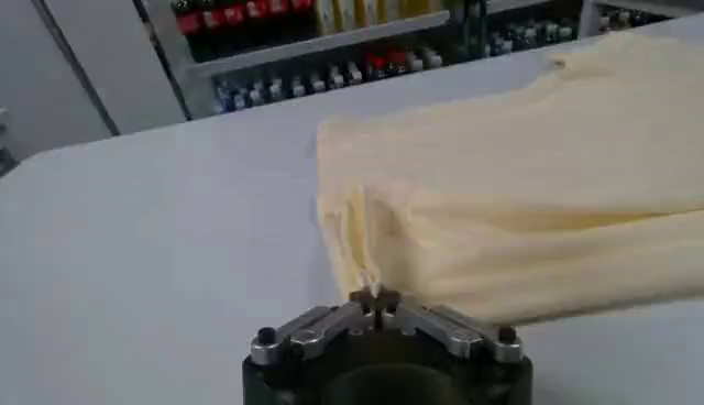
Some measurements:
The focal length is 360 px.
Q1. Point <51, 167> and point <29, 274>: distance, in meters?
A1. 0.253 m

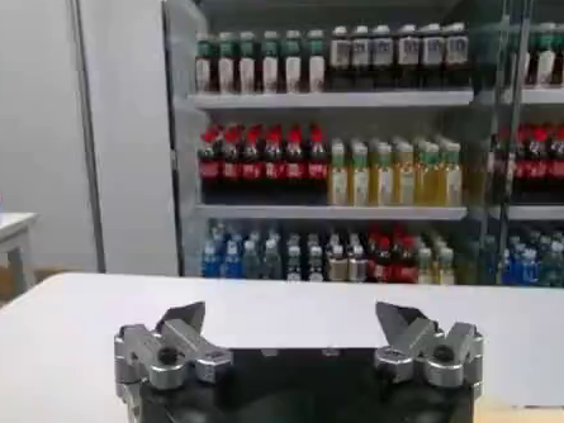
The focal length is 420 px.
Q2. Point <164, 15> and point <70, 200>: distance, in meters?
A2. 1.234 m

